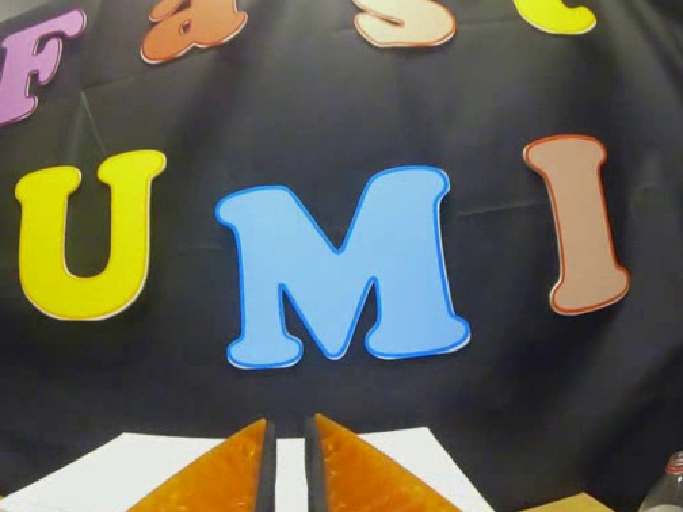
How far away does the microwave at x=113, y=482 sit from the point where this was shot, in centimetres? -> 33.5
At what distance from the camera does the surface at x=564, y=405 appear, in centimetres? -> 55.5
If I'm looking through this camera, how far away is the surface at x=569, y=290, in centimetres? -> 56.9
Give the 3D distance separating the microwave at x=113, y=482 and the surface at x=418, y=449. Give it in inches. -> 12.8
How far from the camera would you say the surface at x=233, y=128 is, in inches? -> 25.1
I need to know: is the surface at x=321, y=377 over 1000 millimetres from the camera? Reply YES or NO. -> NO
